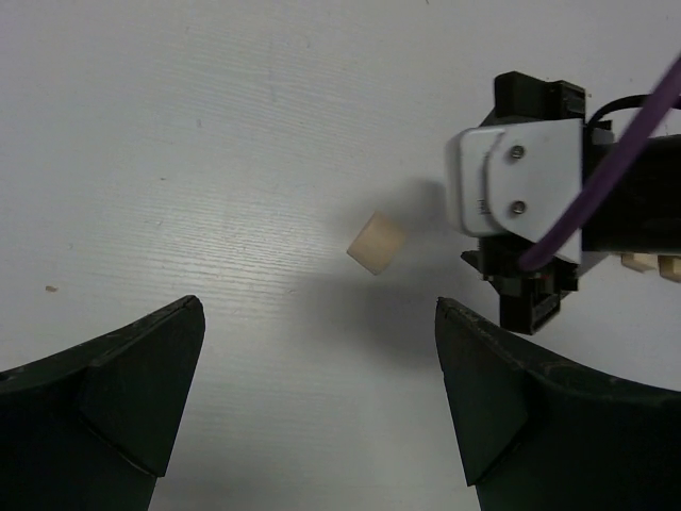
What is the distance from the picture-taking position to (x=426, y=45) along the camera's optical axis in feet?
1.288

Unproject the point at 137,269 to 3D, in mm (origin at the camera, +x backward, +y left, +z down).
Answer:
(-282, 132, 7)

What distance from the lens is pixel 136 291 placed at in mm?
279

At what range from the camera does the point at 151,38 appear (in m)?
0.316

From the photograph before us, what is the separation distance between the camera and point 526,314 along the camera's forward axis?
21.0 centimetres

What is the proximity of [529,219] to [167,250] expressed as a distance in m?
0.232

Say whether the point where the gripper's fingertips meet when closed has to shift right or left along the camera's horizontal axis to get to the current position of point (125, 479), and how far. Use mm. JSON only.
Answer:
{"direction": "left", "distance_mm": 42}

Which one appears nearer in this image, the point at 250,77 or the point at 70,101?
the point at 70,101

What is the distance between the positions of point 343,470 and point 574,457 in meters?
0.263

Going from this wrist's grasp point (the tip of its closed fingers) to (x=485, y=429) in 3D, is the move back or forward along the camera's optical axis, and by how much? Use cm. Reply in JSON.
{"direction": "back", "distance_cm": 5.0}

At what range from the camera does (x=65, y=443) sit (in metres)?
0.074

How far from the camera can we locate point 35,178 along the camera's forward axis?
274mm

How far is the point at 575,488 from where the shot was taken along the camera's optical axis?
6.6 cm

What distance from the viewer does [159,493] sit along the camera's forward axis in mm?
260

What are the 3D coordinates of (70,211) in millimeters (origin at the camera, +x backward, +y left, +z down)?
(-277, 175, -32)

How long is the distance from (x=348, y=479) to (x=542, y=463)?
0.834 ft

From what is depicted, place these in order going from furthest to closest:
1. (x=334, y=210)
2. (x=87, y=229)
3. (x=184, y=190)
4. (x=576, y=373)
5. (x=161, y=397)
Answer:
(x=334, y=210) > (x=184, y=190) > (x=87, y=229) > (x=161, y=397) > (x=576, y=373)

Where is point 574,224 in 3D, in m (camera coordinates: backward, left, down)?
(-0.150, -0.087, -0.013)

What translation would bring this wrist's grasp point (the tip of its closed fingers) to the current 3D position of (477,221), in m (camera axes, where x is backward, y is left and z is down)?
(-0.008, -0.060, -0.031)

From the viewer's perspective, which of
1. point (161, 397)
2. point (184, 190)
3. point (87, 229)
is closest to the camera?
point (161, 397)

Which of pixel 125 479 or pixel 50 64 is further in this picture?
pixel 50 64

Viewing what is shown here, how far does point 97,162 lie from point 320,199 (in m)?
0.161

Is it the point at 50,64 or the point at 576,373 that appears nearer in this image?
the point at 576,373

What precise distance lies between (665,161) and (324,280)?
214mm

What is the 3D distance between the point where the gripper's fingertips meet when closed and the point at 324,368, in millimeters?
169

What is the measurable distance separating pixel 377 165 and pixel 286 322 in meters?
0.151

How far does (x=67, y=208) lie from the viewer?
0.277 meters
